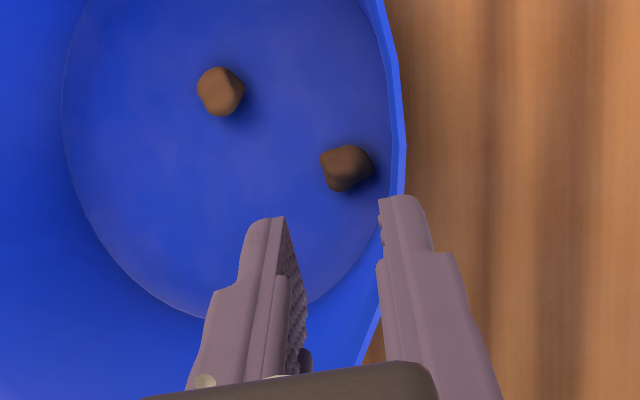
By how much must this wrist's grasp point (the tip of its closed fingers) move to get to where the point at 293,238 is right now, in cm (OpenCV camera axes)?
(-2.2, 1.0, 20.1)

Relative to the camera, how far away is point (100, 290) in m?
0.399

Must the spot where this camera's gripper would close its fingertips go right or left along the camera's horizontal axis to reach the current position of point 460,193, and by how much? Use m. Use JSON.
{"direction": "right", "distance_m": 0.071}

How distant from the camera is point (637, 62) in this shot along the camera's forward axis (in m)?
0.271

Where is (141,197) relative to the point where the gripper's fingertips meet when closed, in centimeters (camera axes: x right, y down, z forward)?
(-13.1, -1.5, 24.7)

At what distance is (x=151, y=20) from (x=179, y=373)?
22.5 cm

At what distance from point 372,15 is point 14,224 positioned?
30.7 cm

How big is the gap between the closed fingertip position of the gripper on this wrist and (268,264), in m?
0.030

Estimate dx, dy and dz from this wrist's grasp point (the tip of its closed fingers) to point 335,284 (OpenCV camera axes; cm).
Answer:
(0.4, 3.7, 18.9)

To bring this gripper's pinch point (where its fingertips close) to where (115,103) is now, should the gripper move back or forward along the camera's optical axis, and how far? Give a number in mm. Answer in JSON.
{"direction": "forward", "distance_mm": 243}

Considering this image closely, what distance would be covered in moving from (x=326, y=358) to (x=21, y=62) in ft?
0.962

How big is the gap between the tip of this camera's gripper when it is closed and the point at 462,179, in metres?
0.175

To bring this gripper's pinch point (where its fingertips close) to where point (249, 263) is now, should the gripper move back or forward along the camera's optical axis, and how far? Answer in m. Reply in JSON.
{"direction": "back", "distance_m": 0.023}

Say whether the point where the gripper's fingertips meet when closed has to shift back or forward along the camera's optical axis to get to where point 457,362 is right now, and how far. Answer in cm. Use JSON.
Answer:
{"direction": "back", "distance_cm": 6.4}

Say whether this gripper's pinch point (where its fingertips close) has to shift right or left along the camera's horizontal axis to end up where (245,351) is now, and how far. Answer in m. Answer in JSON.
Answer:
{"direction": "left", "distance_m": 0.020}

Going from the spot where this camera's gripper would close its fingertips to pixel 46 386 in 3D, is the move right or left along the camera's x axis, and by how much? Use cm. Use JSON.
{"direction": "left", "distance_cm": 16.5}

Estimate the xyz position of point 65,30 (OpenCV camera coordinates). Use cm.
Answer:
(-17.5, -11.6, 39.5)

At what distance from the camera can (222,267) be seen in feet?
1.263

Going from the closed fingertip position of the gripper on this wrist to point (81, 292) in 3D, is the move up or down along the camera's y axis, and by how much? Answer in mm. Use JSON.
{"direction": "down", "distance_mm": 49}

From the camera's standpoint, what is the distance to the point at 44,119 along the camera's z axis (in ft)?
1.344
